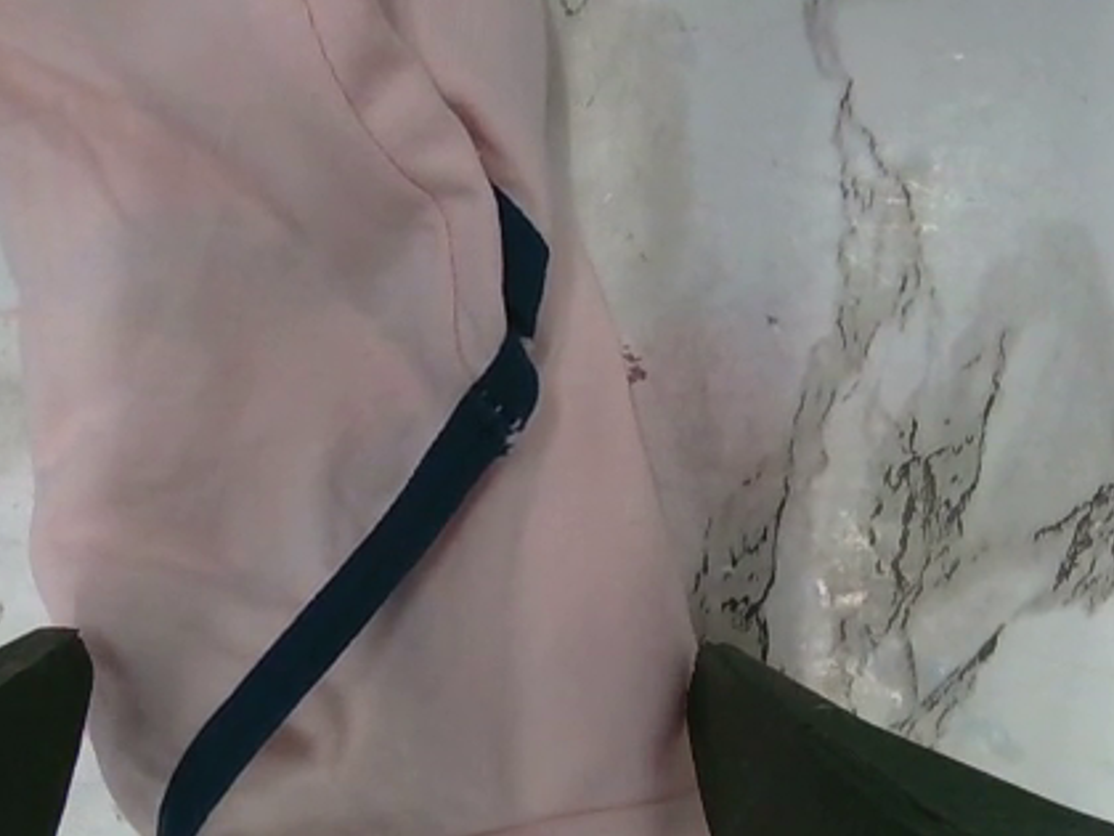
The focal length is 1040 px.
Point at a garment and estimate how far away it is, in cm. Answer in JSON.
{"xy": [311, 295], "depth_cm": 14.3}
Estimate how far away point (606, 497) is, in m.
0.15
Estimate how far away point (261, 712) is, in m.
0.15
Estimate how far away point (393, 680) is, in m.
0.15
